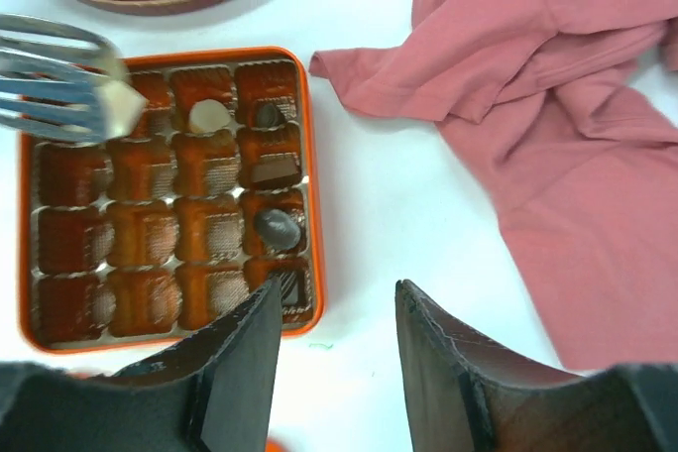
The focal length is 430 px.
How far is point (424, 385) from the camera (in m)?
0.094
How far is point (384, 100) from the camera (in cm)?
29.8
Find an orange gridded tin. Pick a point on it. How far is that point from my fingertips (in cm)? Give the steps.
Where the fingertips would meet: pixel (337, 287), depth ≈ 15.0 cm
Orange gridded tin: pixel (147, 255), depth ≈ 28.3 cm
Ahead = object depth - fingertip depth = 28.3 - 15.0 = 13.3 cm
Right of the fingertips ≈ -12.7 cm
Down from the fingertips ≈ -0.6 cm
Distance = sqrt(ahead^2 + right^2 + down^2) = sqrt(13.3^2 + (-12.7)^2 + (-0.6)^2) = 18.4 cm
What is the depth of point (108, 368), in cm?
30.6
